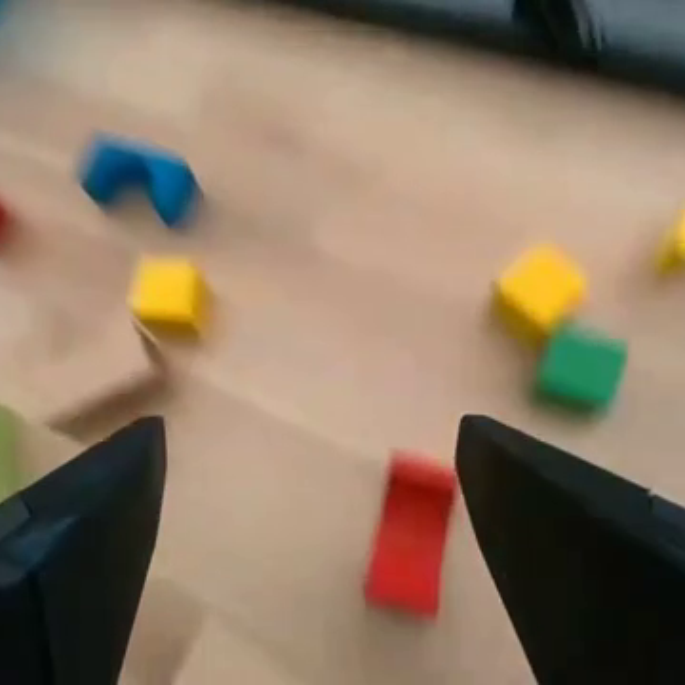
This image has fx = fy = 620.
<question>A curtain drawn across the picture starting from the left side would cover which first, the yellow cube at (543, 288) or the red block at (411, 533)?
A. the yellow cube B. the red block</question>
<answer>B</answer>
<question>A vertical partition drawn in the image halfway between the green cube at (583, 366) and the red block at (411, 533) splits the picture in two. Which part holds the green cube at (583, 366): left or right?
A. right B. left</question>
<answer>A</answer>
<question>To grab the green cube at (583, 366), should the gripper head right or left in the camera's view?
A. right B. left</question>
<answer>A</answer>
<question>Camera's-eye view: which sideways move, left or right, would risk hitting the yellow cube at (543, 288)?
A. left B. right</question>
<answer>B</answer>
